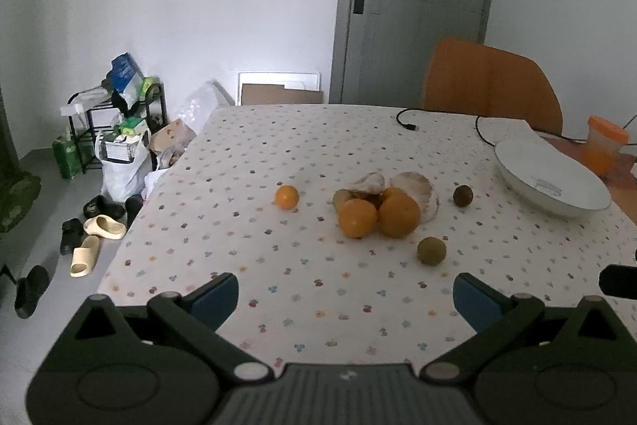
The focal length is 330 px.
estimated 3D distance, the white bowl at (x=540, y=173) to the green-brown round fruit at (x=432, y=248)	31.1 centimetres.
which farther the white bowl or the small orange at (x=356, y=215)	The white bowl.
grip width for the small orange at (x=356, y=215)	3.7 centimetres.
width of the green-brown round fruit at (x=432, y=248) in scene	2.7 centimetres.
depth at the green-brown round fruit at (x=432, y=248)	28.5 centimetres.
